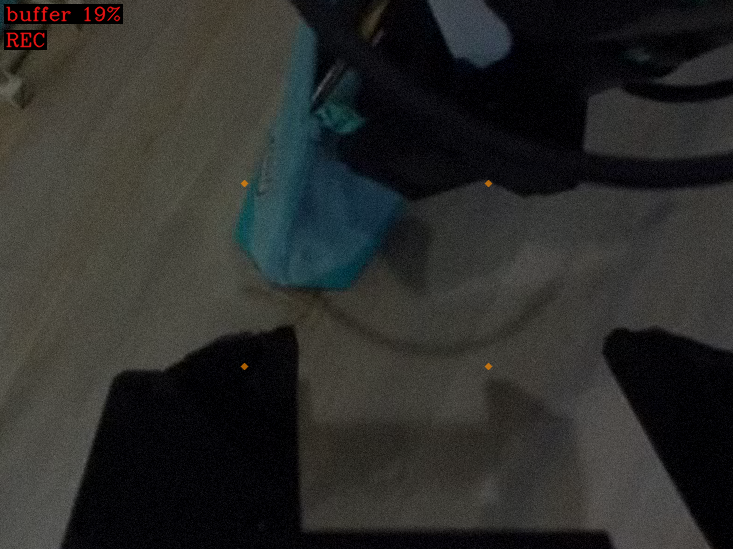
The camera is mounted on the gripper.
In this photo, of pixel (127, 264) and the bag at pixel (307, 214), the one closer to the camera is the bag at pixel (307, 214).
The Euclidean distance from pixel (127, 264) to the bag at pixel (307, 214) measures 0.137 m.
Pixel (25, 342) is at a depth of 0.391 m.
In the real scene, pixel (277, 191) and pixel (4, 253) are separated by 0.189 m, point to point.
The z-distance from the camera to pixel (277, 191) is 0.356 m.
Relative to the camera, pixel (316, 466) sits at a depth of 0.377 m.
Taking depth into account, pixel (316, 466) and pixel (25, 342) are 0.191 m apart.
